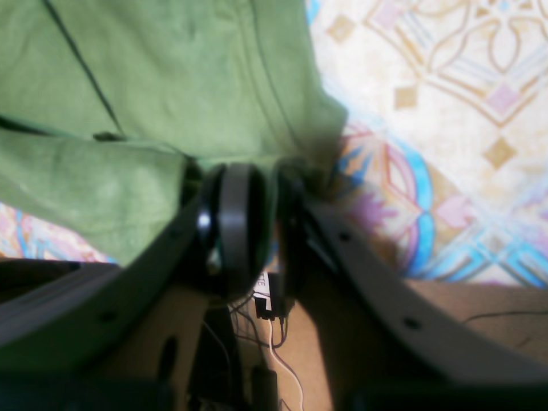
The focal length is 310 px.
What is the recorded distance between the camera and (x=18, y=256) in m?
0.22

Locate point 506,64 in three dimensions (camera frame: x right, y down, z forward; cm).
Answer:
(7.1, -4.3, 9.8)

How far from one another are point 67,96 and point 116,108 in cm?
3.1

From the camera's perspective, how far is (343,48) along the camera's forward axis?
0.11m

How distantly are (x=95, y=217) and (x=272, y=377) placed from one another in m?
1.01

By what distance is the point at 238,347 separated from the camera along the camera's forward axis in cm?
103.3

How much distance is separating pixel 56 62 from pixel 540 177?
0.660ft

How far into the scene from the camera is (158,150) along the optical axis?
0.14m

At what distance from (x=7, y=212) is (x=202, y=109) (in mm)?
188

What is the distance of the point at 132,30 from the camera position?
133 millimetres

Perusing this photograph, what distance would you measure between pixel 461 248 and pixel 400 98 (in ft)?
0.19

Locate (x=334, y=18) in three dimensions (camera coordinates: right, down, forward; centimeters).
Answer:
(2.1, -6.6, 11.1)

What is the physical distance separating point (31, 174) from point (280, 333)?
924 millimetres

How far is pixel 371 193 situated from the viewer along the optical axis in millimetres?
120

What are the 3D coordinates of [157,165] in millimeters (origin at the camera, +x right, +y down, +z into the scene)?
(-50, -17, 133)

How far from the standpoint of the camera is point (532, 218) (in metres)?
0.10

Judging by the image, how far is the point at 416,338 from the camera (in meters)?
0.06

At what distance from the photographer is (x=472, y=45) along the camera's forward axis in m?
0.10
